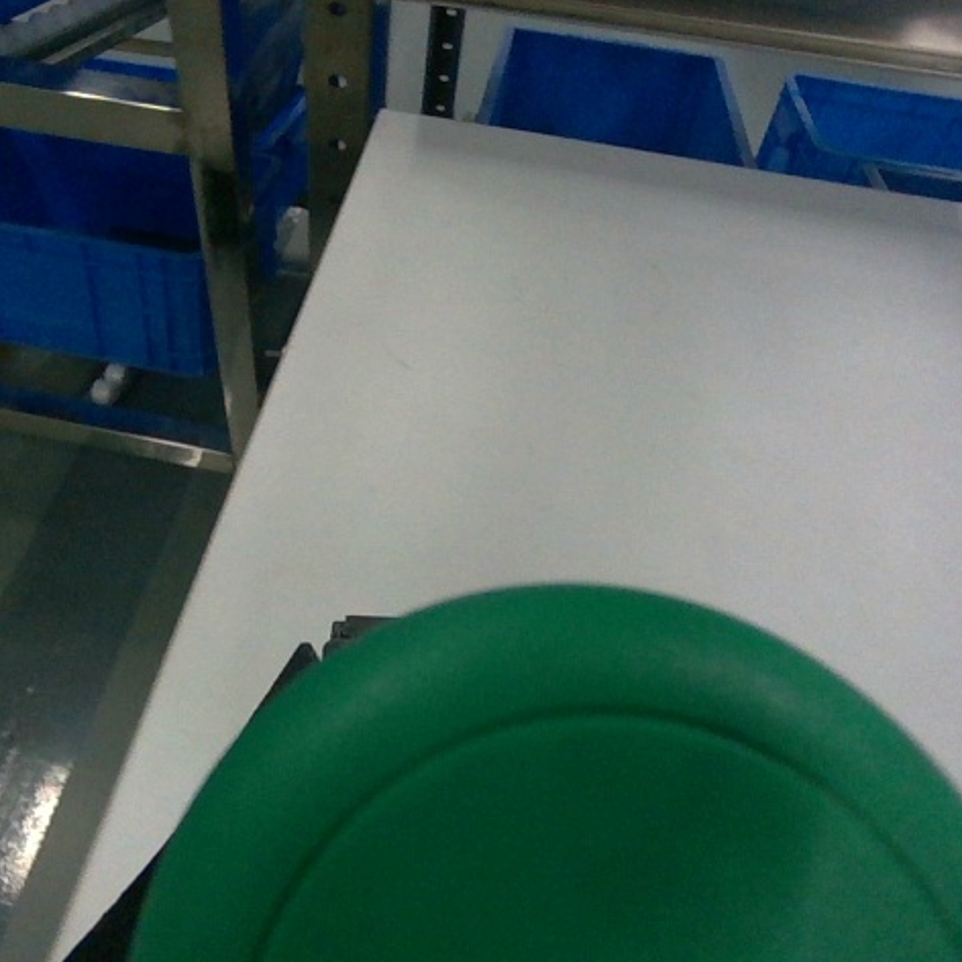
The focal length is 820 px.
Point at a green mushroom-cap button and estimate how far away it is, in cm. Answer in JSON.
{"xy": [600, 789], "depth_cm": 6.8}
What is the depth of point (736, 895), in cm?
6.4
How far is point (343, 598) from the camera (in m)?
0.297
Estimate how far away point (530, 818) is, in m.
0.068
